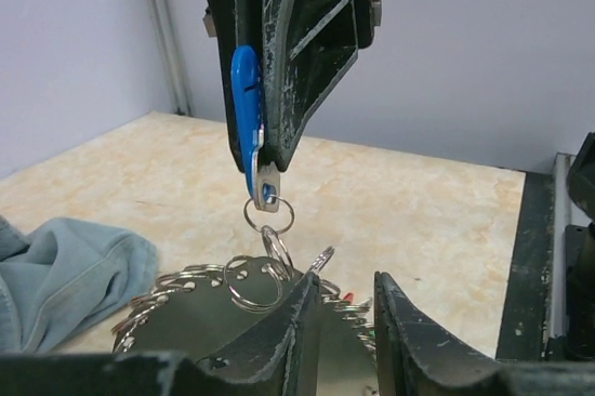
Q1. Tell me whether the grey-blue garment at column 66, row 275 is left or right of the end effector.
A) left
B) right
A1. A

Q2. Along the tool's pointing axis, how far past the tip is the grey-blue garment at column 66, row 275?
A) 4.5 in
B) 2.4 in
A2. A

